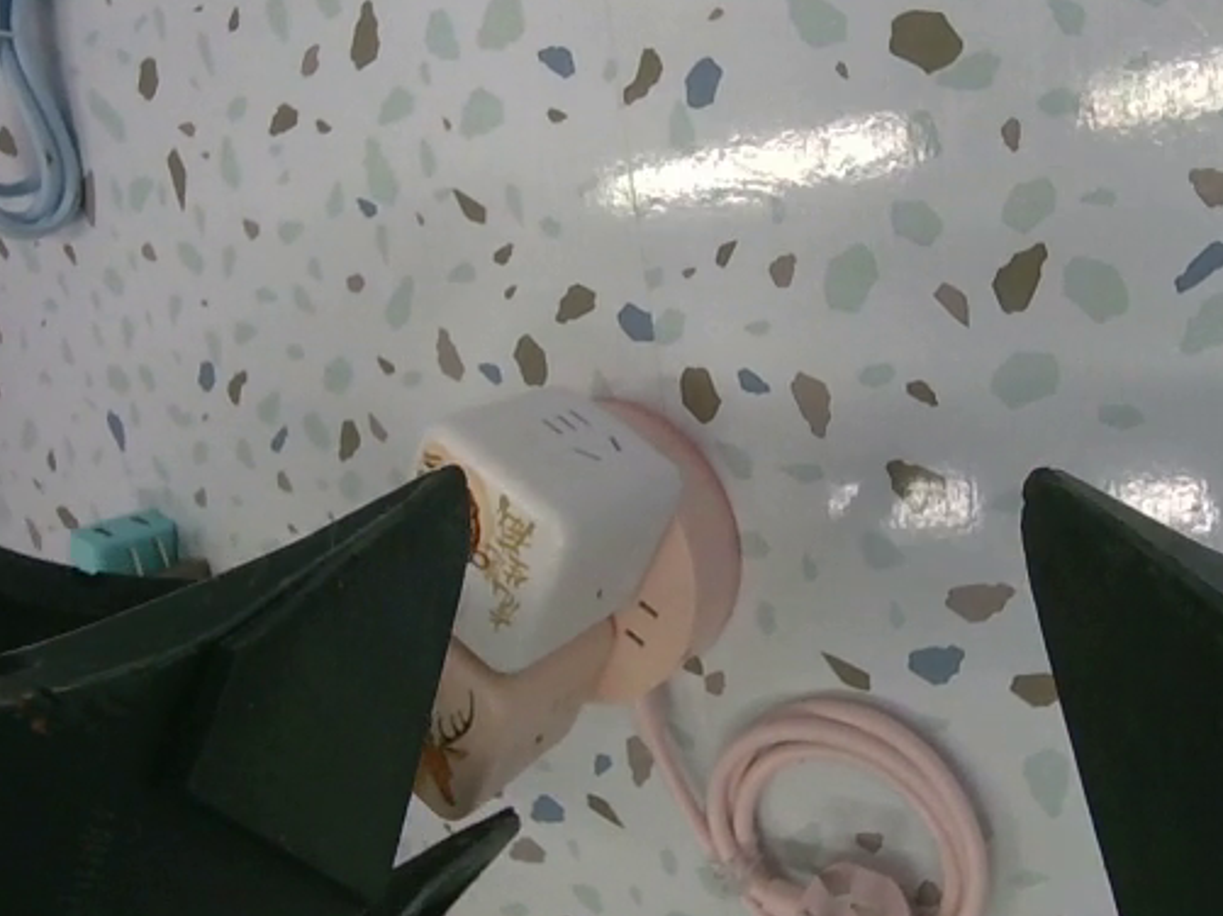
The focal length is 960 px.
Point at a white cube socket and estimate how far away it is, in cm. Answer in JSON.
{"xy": [573, 495], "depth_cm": 25.0}
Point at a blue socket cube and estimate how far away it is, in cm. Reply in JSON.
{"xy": [135, 544], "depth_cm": 45.4}
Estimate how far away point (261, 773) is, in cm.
8.6
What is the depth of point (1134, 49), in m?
0.24
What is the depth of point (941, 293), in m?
0.27
